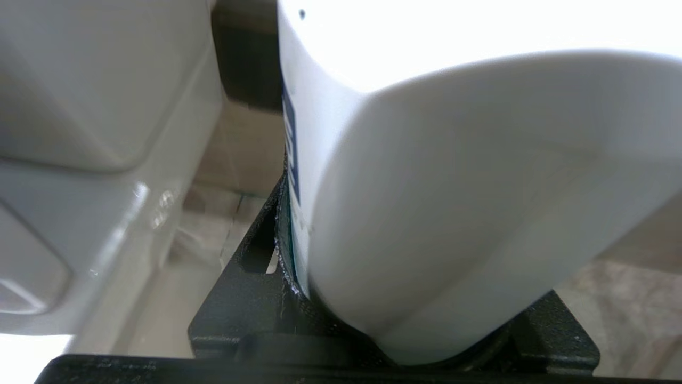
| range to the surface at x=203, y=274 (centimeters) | 58.2 |
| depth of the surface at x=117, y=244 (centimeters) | 20.4 |
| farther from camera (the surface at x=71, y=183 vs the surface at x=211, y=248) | surface at x=211, y=248 |
